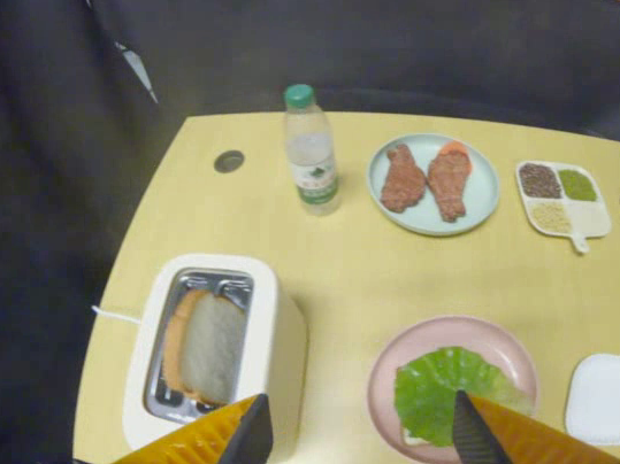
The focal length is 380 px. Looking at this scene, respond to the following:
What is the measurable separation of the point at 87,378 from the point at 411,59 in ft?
2.826

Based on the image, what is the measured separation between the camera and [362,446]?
365mm

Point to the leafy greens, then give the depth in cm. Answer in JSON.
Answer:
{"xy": [443, 385], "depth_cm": 37.2}

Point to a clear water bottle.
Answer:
[312,149]

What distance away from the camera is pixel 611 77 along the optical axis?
0.537 metres

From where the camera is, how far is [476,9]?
0.529m

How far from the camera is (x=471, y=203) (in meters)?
0.544

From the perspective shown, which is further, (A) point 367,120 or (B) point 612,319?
(A) point 367,120

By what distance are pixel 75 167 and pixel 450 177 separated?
714 millimetres

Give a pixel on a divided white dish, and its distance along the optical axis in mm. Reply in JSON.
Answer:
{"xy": [598, 219], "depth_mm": 486}

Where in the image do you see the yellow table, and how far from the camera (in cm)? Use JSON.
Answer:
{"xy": [362, 286], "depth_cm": 49.3}

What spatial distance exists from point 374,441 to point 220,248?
373 millimetres

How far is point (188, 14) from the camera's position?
60.9cm

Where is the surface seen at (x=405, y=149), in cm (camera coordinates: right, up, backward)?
(15.7, 16.2, -61.1)

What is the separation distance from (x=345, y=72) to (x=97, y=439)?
2.878ft

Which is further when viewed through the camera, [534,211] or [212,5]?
[212,5]

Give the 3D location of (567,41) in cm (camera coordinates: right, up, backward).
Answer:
(47.3, 44.6, -51.6)

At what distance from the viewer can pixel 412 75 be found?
0.704m

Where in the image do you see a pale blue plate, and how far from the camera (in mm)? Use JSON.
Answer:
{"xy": [483, 211], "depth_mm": 521}

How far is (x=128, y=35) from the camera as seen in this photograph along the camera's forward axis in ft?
2.082

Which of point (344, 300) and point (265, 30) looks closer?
point (344, 300)

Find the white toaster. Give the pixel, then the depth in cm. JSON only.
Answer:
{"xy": [269, 350], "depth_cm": 28.2}

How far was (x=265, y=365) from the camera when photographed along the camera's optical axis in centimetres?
27.0
